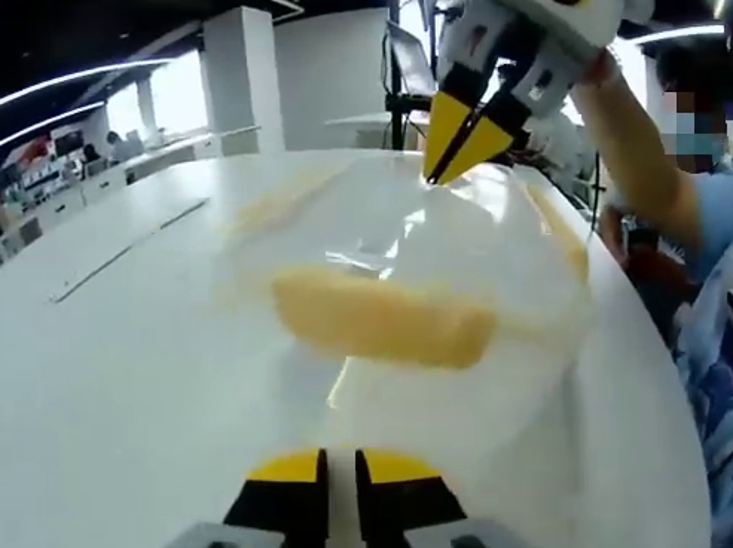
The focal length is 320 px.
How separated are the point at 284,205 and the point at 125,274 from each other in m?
0.22

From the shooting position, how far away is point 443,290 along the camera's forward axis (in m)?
0.22

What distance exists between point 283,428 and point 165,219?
1.370 ft

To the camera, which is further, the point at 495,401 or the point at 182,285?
the point at 182,285

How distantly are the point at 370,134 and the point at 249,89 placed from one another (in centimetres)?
246.4

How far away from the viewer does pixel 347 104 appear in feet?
13.65

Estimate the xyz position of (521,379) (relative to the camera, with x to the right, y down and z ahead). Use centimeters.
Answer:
(8.5, 5.5, 14.9)

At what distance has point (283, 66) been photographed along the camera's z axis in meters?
3.89

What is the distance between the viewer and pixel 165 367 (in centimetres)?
15.8

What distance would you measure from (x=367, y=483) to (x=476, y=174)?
561mm

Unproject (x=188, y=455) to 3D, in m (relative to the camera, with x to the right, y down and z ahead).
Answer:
(-0.082, 0.083, 0.110)

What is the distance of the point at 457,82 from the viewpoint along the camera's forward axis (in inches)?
5.65

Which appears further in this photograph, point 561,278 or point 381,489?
point 561,278

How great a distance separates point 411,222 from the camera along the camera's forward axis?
0.33 m

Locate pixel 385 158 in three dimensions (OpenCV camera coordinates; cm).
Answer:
(4.5, -25.5, 65.8)

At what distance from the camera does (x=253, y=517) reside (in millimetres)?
54

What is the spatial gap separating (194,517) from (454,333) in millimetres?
169

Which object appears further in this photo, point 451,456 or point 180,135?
point 180,135

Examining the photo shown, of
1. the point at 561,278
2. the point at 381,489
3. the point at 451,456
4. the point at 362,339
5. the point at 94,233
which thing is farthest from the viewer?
the point at 94,233

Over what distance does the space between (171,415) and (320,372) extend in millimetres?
86

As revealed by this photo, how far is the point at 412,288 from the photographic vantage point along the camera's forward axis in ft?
0.74

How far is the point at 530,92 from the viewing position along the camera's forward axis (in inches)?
5.38

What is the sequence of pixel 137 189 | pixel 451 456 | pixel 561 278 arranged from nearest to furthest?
pixel 451 456 < pixel 561 278 < pixel 137 189
